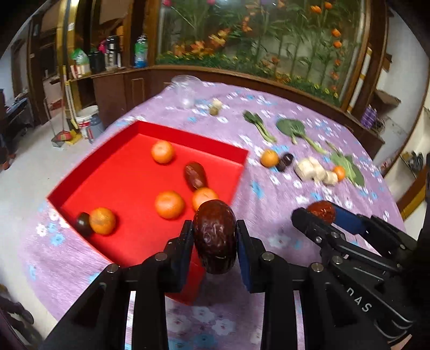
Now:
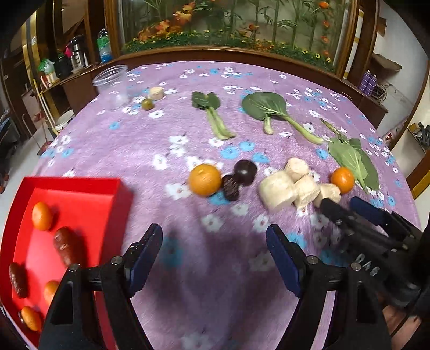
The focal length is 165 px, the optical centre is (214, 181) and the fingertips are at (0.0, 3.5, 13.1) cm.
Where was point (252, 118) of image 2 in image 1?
[283, 133]
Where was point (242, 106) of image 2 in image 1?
[276, 125]
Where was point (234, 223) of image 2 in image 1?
[285, 182]
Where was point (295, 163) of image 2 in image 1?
[312, 158]
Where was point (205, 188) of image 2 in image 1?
[271, 162]
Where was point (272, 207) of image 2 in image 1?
[304, 175]
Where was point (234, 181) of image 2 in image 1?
[283, 162]
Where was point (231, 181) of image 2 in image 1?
[282, 162]
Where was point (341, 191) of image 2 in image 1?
[338, 177]
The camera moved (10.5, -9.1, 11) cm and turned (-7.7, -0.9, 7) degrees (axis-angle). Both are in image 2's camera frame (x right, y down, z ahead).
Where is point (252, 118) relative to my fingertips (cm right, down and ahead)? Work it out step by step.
Same point in image 1: (283, 133)
Lens distortion: too large to triangulate
Estimated depth: about 26.3 cm
Right of the camera: about 6.4 cm
Down from the camera: about -10.8 cm
Offset = (right, down, depth) - fingertips = (6.4, -10.8, 26.3) - (0.0, 3.5, 13.1) = (6.4, -14.3, 13.2) cm
Between the fingers? no
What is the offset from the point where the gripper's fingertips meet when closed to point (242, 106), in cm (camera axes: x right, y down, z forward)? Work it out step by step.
Same point in image 1: (276, 125)
Lens distortion: too large to triangulate
Estimated depth: about 27.8 cm
Right of the camera: about 5.0 cm
Down from the camera: about -13.8 cm
Offset = (right, down, depth) - fingertips = (5.0, -13.8, 27.8) - (0.0, 3.5, 13.1) = (5.0, -17.3, 14.7) cm
Between the fingers? no
